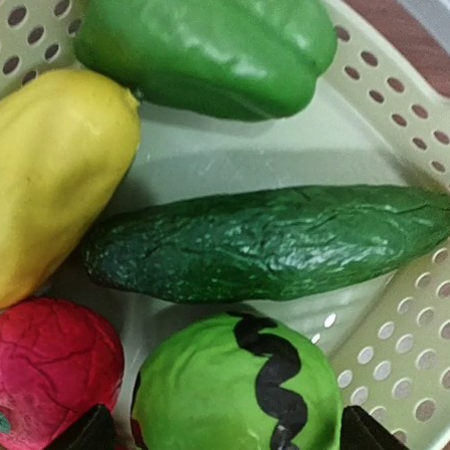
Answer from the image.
Sweeping upward from the bottom border of the picture, would the green pepper located at (x=225, y=59) be reached after the red fruit located at (x=46, y=362)?
Yes.
Scanning the picture right to left like Arabic text, which would you reach first, the green pepper located at (x=225, y=59) or the red fruit located at (x=46, y=362)?
The green pepper.
To make the dark green cucumber's bounding box enclose the red fruit located at (x=46, y=362) as well, do you extend it on the left or right side?
Left.
